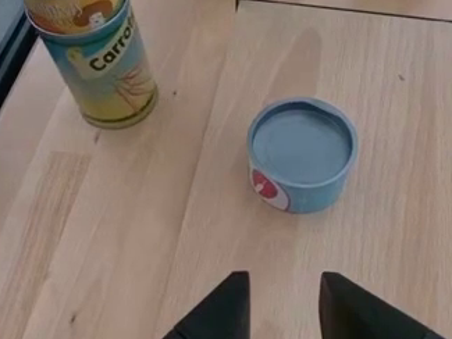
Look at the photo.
**Does nudging the short salmon can seen at (303,136) on its right side, as the camera sees it, move it closer or farther, relative to the small can seen at (66,11)?**
closer

**Printed on a clear overhead transparency and flipped over, which side of the short salmon can seen at (303,136) would the small can seen at (66,11) show up on, right or left?**
right

